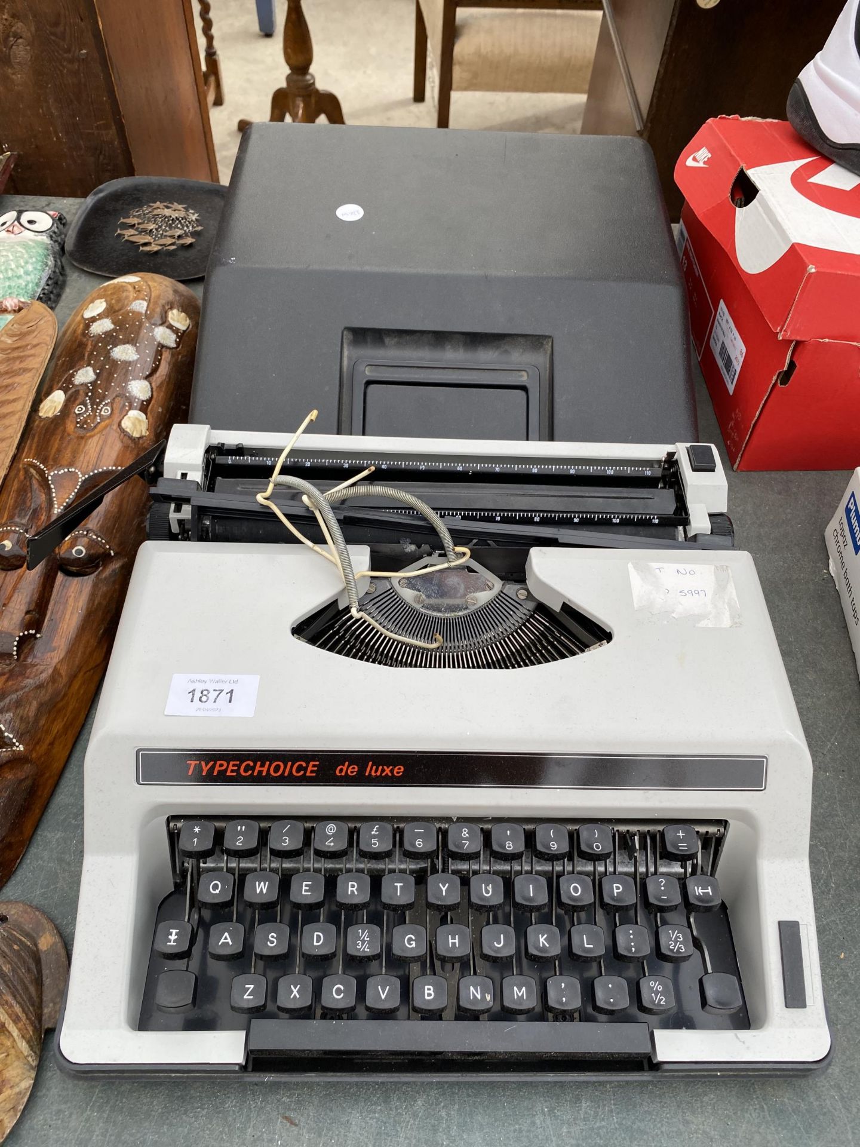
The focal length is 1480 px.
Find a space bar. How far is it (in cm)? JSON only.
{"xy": [447, 1037], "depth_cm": 59.8}
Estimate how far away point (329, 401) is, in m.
0.755
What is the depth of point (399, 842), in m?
0.634
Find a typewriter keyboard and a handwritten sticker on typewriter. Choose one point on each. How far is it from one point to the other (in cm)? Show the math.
Typewriter keyboard: pixel (443, 940), depth: about 60.4 cm
Handwritten sticker on typewriter: pixel (686, 592), depth: about 65.9 cm
Offset in the image plane: about 17.8 cm
Depth offset = 65.9 - 60.4 = 5.5 cm
Straight-line distance = sqrt(offset in the image plane^2 + depth offset^2) = sqrt(17.8^2 + 5.5^2) = 18.6 cm
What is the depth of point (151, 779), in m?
0.614
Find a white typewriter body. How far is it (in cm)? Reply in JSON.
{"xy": [467, 720], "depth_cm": 61.9}
